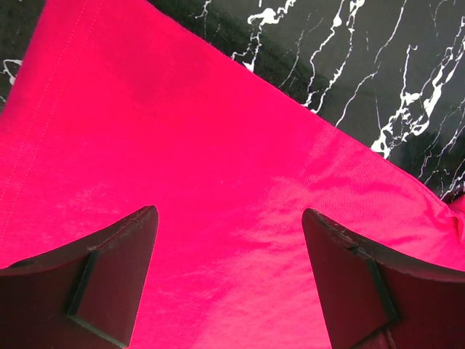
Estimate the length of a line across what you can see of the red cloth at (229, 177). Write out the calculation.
Actual span ≈ 23.4 cm
Edges: (135, 328), (282, 93)
Span in the image = √((282 - 135)² + (328 - 93)²) = 277 px
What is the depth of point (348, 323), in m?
0.092
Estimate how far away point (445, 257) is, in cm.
39.8
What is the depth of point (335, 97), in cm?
23.0
